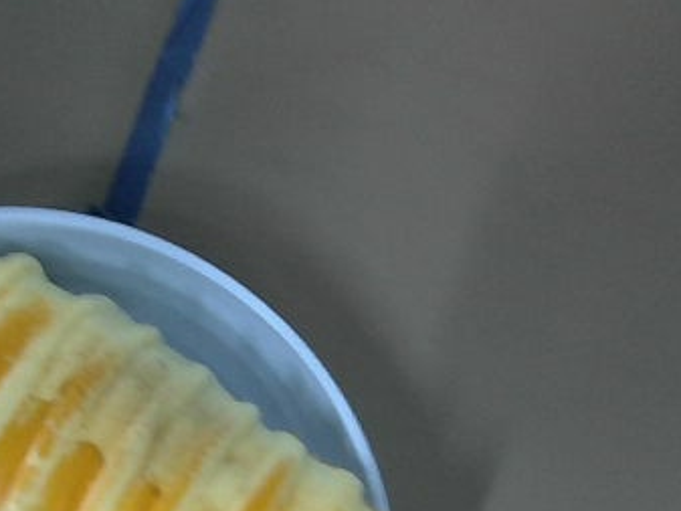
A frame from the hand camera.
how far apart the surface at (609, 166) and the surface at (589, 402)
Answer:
0.064 meters
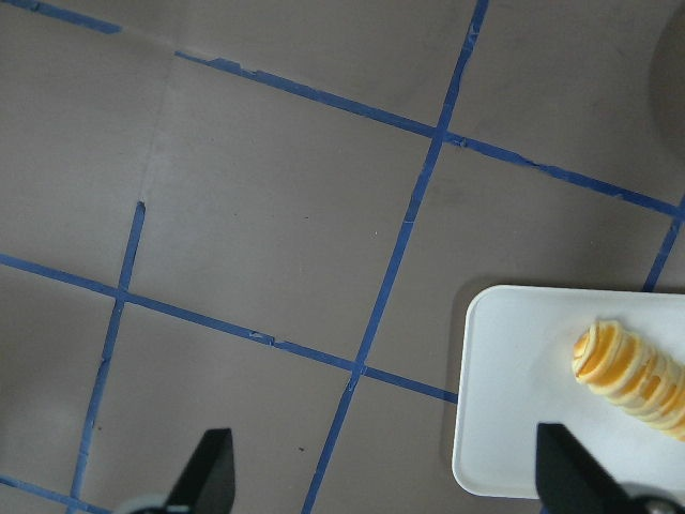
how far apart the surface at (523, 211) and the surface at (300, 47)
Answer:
0.248 meters
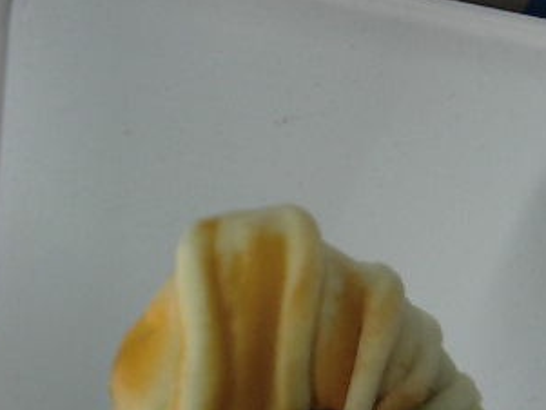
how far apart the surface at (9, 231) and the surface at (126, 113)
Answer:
0.062 meters
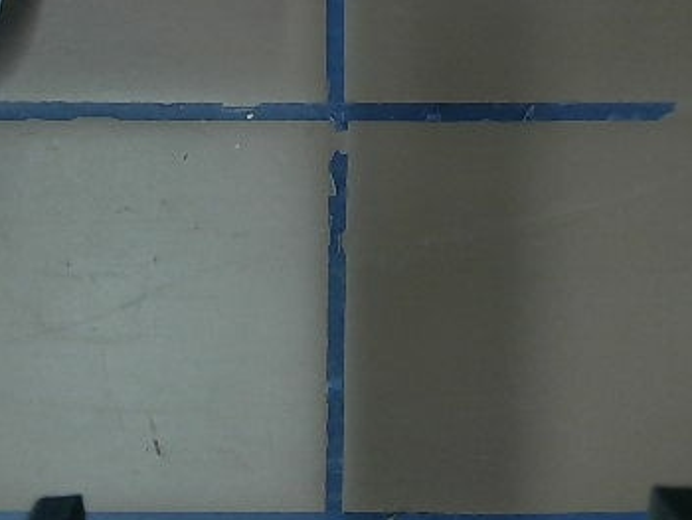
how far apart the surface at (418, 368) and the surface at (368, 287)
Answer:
0.056 meters
